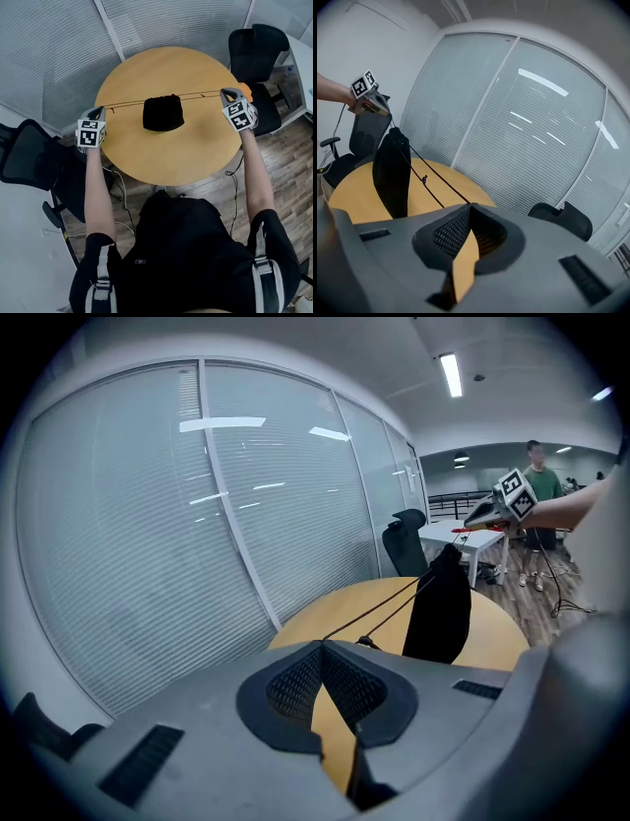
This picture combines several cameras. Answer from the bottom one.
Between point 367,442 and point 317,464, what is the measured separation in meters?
0.879

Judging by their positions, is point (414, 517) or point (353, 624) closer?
point (353, 624)

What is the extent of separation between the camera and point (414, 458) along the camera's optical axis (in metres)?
2.484

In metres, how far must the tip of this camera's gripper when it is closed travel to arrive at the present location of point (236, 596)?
0.618

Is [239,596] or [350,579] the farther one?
[350,579]

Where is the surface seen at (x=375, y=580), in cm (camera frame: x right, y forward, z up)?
(35.8, 87.4, -7.6)

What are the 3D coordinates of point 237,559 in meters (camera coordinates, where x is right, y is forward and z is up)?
(-0.344, 0.600, 0.036)

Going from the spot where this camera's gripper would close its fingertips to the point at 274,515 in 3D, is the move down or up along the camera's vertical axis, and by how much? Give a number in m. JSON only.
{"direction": "up", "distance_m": 0.308}

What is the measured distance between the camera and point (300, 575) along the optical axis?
81.8 centimetres

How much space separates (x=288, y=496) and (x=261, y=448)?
28.9cm

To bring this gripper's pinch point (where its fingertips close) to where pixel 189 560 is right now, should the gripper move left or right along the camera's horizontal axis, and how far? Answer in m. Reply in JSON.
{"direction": "left", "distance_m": 0.499}

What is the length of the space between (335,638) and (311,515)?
0.659 metres

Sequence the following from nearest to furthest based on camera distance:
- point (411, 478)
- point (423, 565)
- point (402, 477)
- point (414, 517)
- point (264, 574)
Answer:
point (264, 574)
point (414, 517)
point (423, 565)
point (402, 477)
point (411, 478)

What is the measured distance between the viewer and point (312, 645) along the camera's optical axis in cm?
9.7

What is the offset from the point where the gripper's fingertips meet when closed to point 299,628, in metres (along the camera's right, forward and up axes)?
(-0.088, 0.550, -0.229)

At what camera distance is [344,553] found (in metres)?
1.046

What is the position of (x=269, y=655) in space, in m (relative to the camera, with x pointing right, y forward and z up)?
(-0.028, 0.078, -0.051)

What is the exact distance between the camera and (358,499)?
1115 millimetres

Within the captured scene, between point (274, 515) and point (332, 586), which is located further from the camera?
point (332, 586)

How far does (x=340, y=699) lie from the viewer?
7.7 centimetres

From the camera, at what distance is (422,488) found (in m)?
2.766

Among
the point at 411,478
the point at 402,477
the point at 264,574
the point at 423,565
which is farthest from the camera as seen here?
the point at 411,478

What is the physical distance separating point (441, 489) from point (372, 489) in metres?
3.900

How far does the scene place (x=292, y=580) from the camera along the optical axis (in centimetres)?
78.1

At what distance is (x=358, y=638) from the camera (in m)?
0.506

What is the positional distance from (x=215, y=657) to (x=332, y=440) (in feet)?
4.980

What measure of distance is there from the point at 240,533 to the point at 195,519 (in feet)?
0.621
